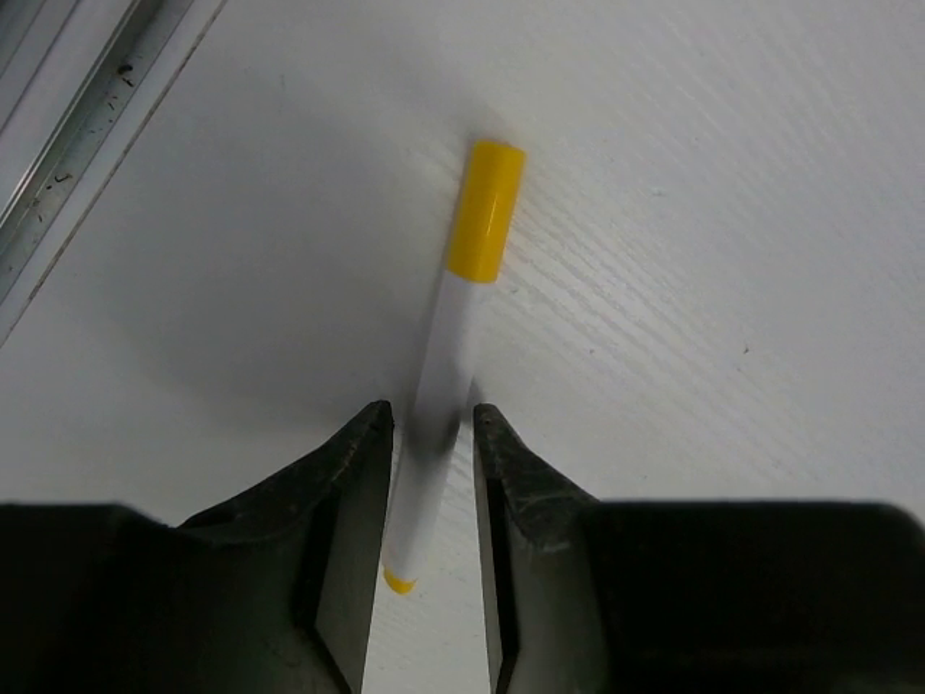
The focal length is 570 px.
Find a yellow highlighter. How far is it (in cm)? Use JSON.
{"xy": [496, 165], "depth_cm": 12.4}
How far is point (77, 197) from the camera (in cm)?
12.7
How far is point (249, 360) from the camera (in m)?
0.143
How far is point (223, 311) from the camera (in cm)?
13.8
